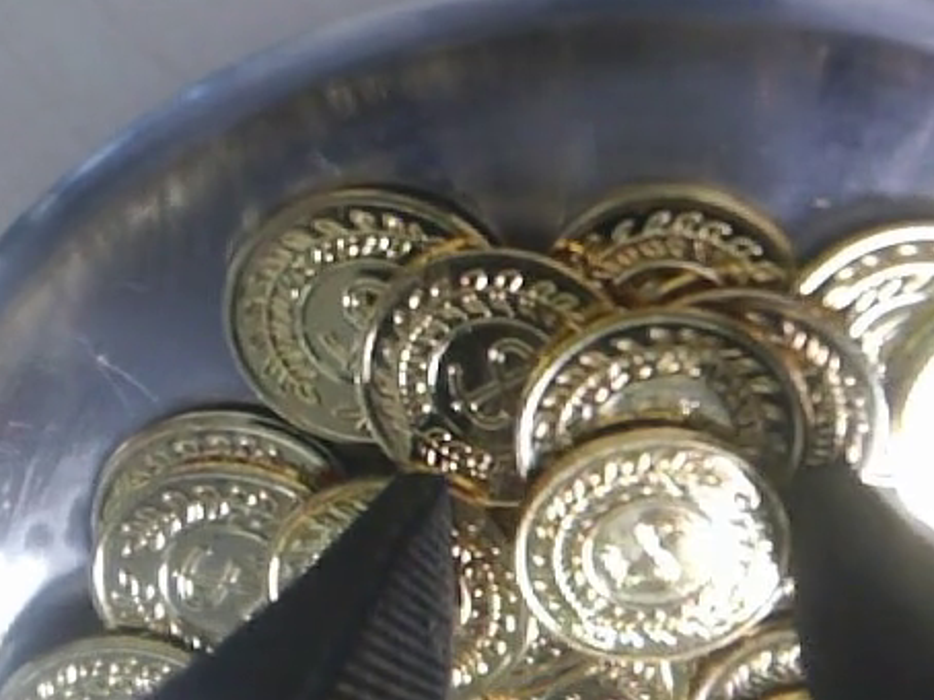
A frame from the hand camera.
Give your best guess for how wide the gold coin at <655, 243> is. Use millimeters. 12 mm
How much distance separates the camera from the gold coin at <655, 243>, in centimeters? 11.0 cm
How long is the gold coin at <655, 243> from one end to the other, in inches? 1.0 in
